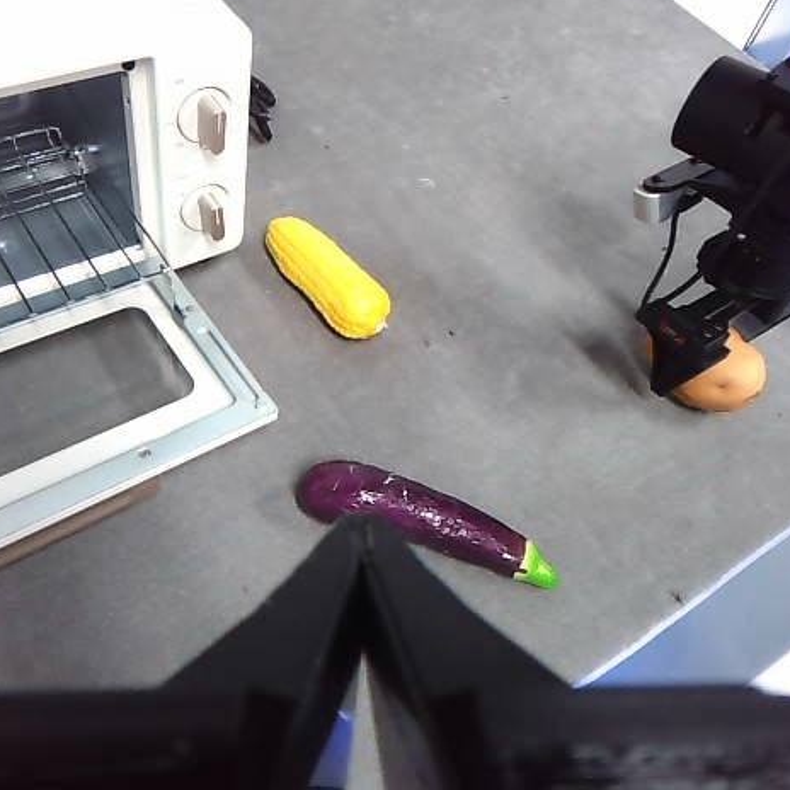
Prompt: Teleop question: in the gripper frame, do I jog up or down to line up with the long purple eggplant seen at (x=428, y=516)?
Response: Down

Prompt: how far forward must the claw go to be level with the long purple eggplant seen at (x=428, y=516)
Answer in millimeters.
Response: 315 mm

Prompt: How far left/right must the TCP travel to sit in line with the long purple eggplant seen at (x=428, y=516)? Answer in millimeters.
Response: Right 41 mm

